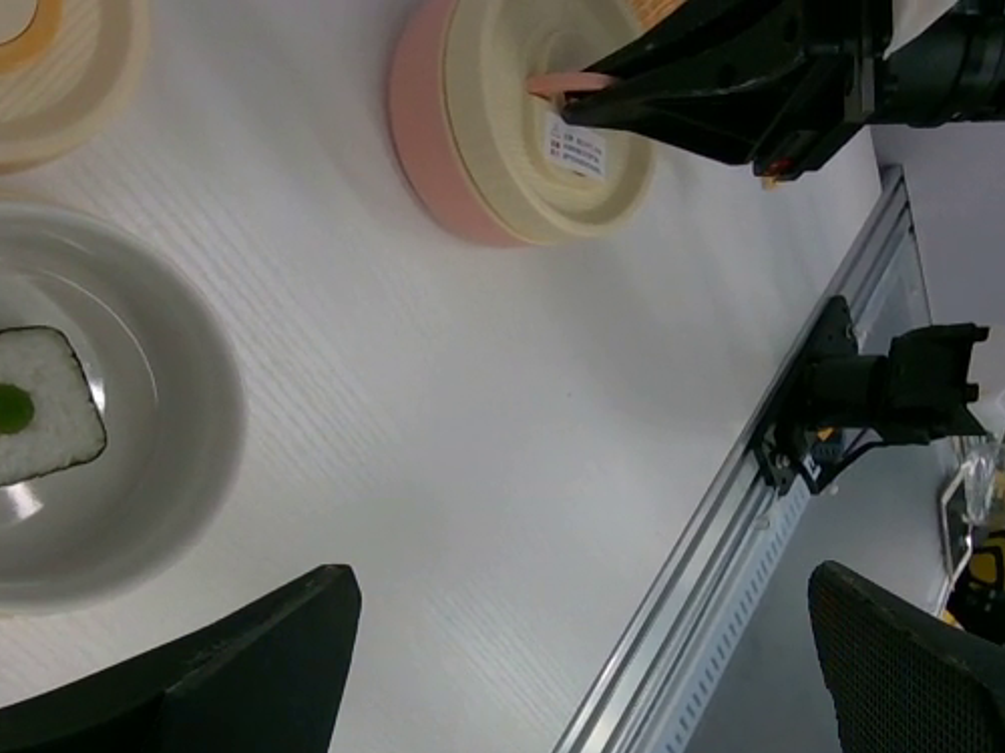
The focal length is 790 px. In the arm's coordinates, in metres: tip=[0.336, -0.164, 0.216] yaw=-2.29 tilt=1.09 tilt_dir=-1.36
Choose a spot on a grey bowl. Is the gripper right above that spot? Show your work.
Grey bowl: pixel (179, 402)
Spot straight below the gripper: (226, 520)
Gap right in the picture ≈ -0.005 m
Gap up in the picture ≈ 0.038 m
Picture right, in the arm's axes = (cos(yaw), sin(yaw)) = (cos(-2.29), sin(-2.29)) = (-0.659, -0.752)
Picture up, in the arm's axes = (-sin(yaw), cos(yaw)) = (0.752, -0.659)
Move = gap right × picture right + gap up × picture up = -0.005 × (-0.659, -0.752) + 0.038 × (0.752, -0.659) = (0.032, -0.021) m
New position = tip + move = (0.336, -0.164) + (0.032, -0.021) = (0.368, -0.185) m
Distance to move = √(0.032² + (-0.021)²) = 0.038 m
Lined up (within 0.02 m)? 0.038 ≥ 0.02, so no
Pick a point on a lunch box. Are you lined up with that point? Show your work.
Lunch box: pixel (501, 121)
Spot straight below the gripper: (226, 520)
Gap right in the picture ≈ 0.107 m
Gap up in the picture ≈ 0.150 m
Picture right, in the arm's axes = (cos(yaw), sin(yaw)) = (cos(-2.29), sin(-2.29)) = (-0.659, -0.752)
Picture up, in the arm's axes = (-sin(yaw), cos(yaw)) = (0.752, -0.659)
Move = gap right × picture right + gap up × picture up = 0.107 × (-0.659, -0.752) + 0.150 × (0.752, -0.659) = (0.042, -0.179) m
New position = tip + move = (0.336, -0.164) + (0.042, -0.179) = (0.378, -0.343) m
Distance to move = √(0.042² + (-0.179)²) = 0.184 m
Lined up (within 0.02 m)? 0.184 ≥ 0.02, so no
